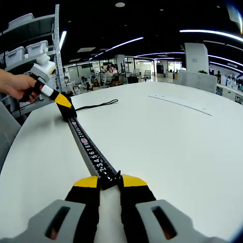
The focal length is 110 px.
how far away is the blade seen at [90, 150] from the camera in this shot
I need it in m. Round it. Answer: 0.16 metres
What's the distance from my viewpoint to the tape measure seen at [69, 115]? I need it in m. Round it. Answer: 0.29 metres
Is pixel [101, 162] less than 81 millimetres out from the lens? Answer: No
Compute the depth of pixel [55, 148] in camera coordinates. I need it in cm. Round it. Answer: 19 centimetres
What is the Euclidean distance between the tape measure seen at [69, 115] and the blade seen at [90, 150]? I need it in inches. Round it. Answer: 7 inches
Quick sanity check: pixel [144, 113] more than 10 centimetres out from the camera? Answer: Yes
